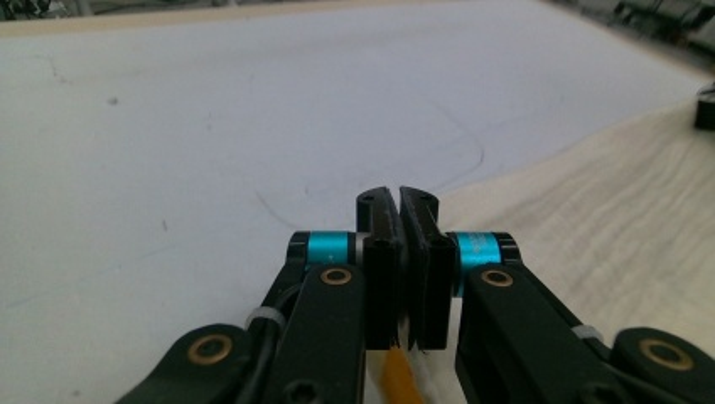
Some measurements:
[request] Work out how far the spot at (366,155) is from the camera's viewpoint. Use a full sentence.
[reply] The spot at (366,155) appears at a camera distance of 0.212 meters.
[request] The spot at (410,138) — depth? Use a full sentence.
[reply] The picture puts the spot at (410,138) at a depth of 0.230 meters.
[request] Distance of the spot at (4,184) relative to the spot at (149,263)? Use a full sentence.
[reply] The actual distance between the spot at (149,263) and the spot at (4,184) is close to 0.080 meters.
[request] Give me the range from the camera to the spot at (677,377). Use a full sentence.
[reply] The z-distance from the camera to the spot at (677,377) is 0.050 meters.
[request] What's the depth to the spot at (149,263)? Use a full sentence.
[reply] The estimated depth of the spot at (149,263) from the camera is 0.144 meters.
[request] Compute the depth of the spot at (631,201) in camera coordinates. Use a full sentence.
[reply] From where the picture was taken, the spot at (631,201) is about 0.217 meters away.
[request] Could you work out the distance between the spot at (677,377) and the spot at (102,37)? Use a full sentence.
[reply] A straight line from the spot at (677,377) to the spot at (102,37) would be 0.333 meters long.
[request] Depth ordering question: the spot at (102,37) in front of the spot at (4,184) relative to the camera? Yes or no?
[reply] No.
